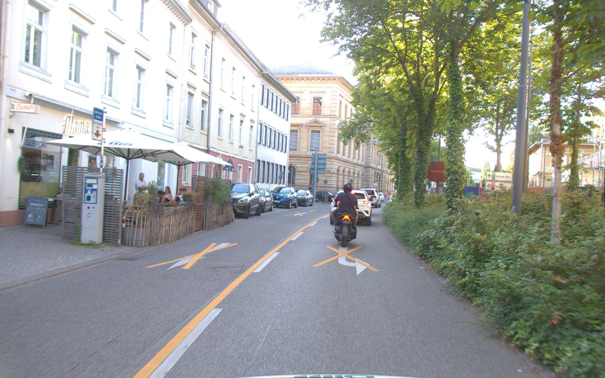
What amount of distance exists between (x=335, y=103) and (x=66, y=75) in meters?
56.0

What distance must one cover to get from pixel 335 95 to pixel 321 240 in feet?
187

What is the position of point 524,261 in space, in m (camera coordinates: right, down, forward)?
(2.74, 0.91, 6.44)

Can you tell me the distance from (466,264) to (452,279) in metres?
0.50

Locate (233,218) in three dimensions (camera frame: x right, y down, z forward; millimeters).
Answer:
(-3265, 1351, 22428)

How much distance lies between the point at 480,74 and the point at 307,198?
29.6m

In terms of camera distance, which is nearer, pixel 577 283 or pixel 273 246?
pixel 577 283

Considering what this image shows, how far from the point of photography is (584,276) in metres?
5.50

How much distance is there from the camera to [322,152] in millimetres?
71202

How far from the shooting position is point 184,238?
1561 cm

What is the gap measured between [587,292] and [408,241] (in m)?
9.93

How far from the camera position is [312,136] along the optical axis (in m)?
71.7

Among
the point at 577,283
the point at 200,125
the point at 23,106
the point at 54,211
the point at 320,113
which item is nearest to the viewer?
the point at 577,283

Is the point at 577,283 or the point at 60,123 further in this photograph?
the point at 60,123

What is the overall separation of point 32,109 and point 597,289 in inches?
557

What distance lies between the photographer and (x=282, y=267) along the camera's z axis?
996 centimetres

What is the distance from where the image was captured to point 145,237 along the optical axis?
42.1 ft

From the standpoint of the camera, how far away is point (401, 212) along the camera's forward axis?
59.9 ft

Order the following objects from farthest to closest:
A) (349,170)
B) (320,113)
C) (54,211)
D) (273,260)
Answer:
(349,170) > (320,113) > (54,211) > (273,260)

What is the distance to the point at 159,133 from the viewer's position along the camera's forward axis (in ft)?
83.3

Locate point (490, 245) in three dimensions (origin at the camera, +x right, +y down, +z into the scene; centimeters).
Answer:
(266, 82, 738)

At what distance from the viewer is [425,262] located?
10947mm

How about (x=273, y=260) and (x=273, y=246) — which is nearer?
(x=273, y=260)
